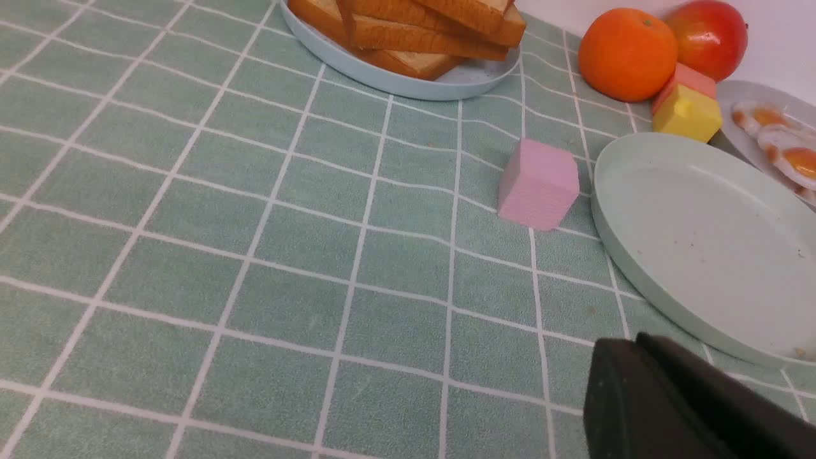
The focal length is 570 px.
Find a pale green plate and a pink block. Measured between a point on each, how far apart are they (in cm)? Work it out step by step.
Pale green plate: at (714, 248), depth ≈ 36.1 cm
Pink block: at (539, 185), depth ≈ 30.7 cm
Difference across the image ≈ 12.6 cm
Depth difference = 36.1 - 30.7 = 5.4 cm
Total distance = √(difference across the image² + depth difference²) = √(12.6² + 5.4²) = 13.7 cm
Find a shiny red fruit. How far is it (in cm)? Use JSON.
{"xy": [707, 38], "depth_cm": 46.4}
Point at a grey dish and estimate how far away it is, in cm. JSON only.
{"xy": [743, 95], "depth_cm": 51.7}
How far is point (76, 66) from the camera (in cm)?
29.8
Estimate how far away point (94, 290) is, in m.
0.210
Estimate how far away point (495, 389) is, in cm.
23.6
